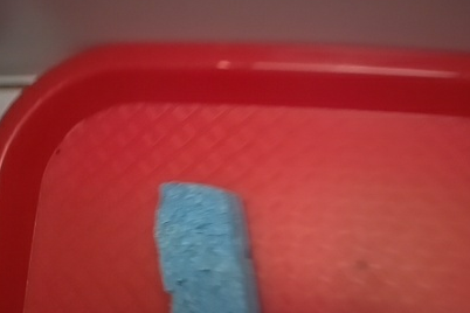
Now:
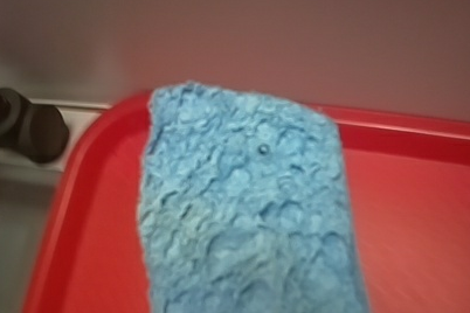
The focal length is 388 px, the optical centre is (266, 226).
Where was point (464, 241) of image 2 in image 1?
out of view
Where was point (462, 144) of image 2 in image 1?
out of view
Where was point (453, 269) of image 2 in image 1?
out of view
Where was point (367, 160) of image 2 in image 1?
out of view
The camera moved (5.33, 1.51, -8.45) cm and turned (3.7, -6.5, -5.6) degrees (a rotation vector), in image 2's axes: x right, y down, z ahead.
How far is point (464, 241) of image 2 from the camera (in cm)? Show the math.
Match in image 1: out of view, so can't triangulate
Depth by eye: about 22.5 cm
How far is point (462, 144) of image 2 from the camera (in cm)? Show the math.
Match in image 1: out of view, so can't triangulate
Depth by eye: about 22.6 cm
